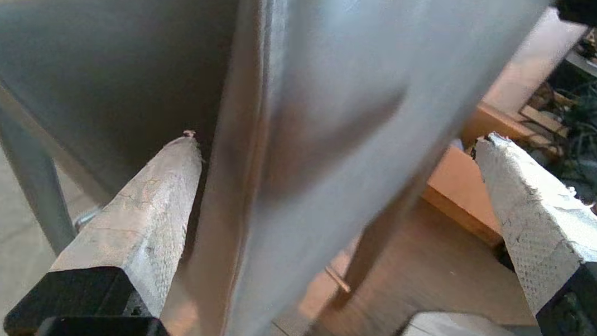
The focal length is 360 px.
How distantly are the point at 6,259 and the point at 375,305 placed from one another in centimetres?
77.8

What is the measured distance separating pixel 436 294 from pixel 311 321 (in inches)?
11.76

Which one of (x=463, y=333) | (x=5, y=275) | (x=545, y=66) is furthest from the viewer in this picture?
(x=545, y=66)

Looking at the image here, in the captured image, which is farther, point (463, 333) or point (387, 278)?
point (387, 278)

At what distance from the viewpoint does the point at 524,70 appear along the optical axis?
100.9cm

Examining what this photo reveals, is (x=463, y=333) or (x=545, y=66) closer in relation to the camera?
(x=463, y=333)

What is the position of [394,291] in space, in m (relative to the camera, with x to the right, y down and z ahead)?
(0.223, 0.285, 0.830)

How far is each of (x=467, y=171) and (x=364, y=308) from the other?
1.454ft

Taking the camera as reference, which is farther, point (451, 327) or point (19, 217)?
point (19, 217)

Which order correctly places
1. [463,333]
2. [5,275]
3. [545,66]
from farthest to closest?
[545,66] → [5,275] → [463,333]

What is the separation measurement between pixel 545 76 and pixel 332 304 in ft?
2.80

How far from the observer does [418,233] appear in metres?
0.93

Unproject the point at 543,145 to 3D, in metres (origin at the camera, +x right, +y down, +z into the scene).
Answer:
(0.602, -0.055, 0.866)

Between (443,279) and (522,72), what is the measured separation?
2.099 ft

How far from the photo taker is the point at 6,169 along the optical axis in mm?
877

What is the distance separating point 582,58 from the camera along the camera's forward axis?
3.507 feet

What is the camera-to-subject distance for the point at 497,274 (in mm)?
876

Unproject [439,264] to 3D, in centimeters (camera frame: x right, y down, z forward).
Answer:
(34.6, 23.7, 87.6)

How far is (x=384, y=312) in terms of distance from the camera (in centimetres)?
80.2

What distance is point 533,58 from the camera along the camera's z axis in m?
0.98

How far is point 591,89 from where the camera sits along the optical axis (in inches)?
37.15

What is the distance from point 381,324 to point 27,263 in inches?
29.64

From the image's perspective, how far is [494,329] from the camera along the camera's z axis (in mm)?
558
